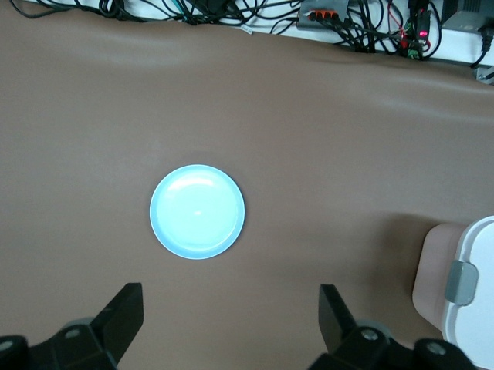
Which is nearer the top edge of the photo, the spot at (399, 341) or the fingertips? The fingertips.
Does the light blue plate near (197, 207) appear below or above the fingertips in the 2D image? Above.
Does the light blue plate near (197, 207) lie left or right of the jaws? Left.
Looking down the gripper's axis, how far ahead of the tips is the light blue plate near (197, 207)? Approximately 43.4 cm.
